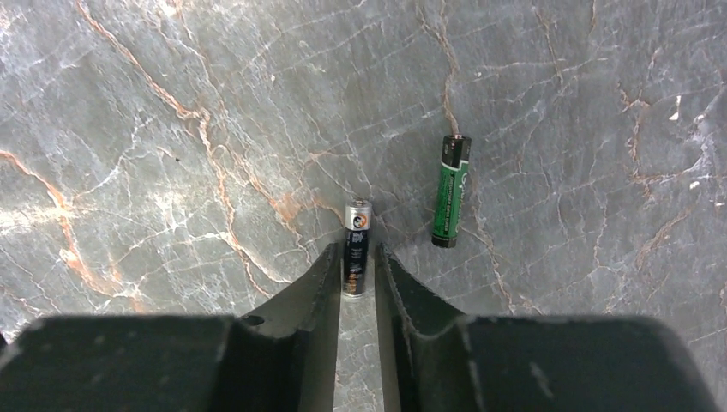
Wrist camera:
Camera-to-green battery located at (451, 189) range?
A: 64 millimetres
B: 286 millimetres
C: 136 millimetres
C

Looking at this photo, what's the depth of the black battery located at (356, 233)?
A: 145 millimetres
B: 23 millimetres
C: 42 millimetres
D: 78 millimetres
A

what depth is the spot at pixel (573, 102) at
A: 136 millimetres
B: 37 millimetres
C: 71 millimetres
A

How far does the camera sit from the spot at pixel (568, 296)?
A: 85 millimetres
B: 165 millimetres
B

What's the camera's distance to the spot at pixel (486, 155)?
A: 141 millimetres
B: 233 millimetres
A

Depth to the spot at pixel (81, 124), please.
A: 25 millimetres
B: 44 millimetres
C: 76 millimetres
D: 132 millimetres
D

